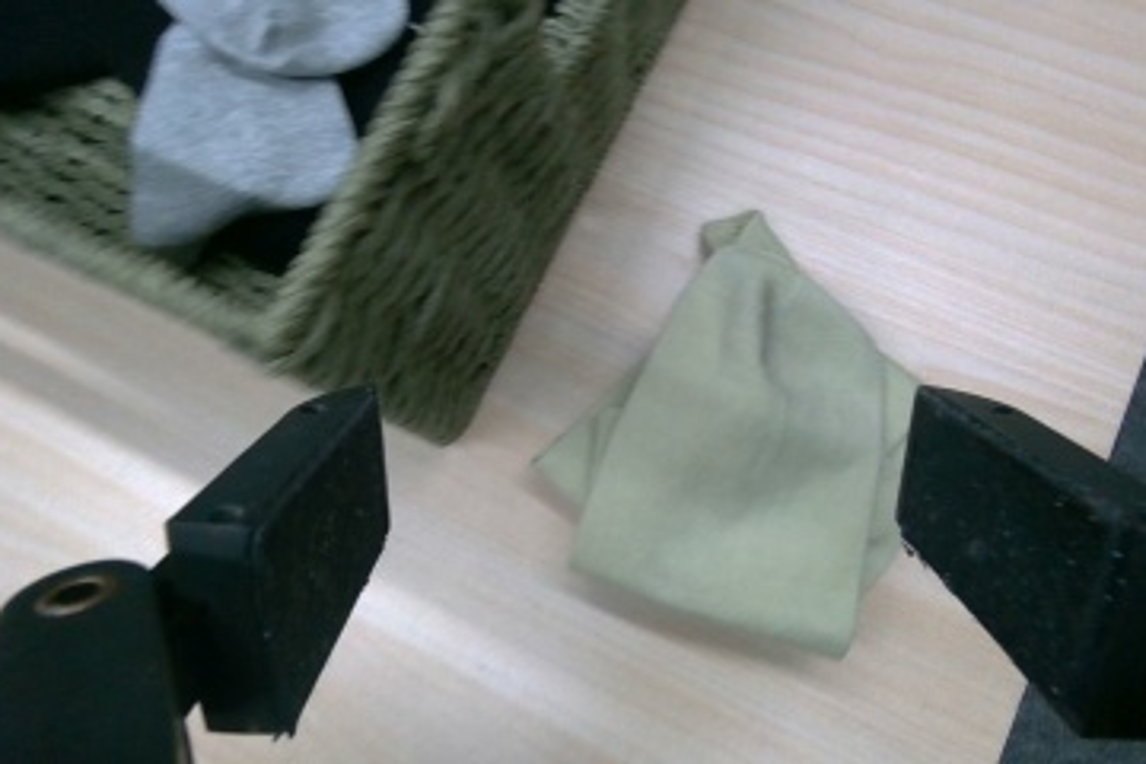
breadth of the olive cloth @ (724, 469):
4 in
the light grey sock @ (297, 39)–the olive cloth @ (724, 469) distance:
8 in
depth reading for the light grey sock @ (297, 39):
9 in
